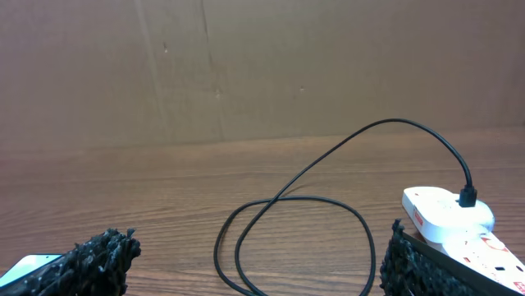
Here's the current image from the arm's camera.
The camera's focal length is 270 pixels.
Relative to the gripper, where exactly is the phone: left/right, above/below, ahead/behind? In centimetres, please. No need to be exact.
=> 30 cm left / 21 cm down / 18 cm forward
